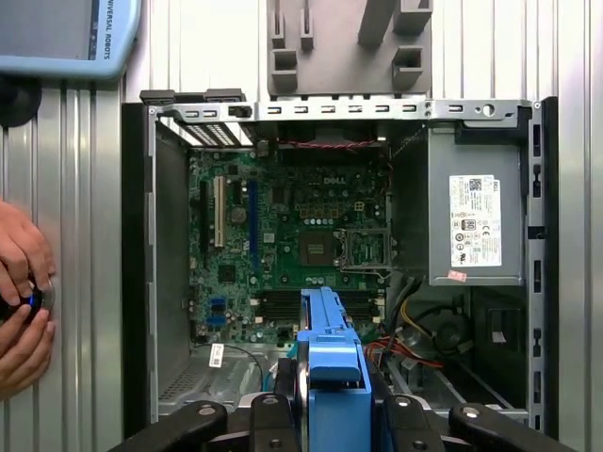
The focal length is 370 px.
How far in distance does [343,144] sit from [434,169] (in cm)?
8.1

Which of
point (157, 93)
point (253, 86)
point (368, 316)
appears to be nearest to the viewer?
point (157, 93)

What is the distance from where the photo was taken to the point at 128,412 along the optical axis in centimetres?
30.6

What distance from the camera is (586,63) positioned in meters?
0.469

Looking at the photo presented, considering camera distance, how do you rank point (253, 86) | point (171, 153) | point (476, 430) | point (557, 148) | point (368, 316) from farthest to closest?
1. point (253, 86)
2. point (368, 316)
3. point (171, 153)
4. point (557, 148)
5. point (476, 430)

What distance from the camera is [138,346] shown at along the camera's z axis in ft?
1.011

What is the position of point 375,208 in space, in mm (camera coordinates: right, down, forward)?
(90, -27, 454)

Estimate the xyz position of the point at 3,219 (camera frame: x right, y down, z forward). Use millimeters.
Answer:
(-364, -13, 450)

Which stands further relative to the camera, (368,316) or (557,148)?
(368,316)

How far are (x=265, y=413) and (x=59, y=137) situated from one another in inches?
20.54

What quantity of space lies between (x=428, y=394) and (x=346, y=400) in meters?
0.359

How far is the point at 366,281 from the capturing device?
45.6 centimetres

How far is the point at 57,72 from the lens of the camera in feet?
1.495

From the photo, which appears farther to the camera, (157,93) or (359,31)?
(359,31)

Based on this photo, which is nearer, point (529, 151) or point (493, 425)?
point (493, 425)

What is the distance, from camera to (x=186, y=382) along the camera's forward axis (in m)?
0.386

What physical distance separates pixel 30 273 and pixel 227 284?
25.0 cm

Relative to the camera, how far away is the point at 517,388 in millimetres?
330

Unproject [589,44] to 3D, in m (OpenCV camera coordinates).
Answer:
(0.366, -0.237, 0.469)

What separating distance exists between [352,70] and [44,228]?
451 millimetres

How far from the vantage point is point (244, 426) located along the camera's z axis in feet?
0.346

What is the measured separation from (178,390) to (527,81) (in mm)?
548

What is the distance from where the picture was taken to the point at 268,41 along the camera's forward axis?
464mm
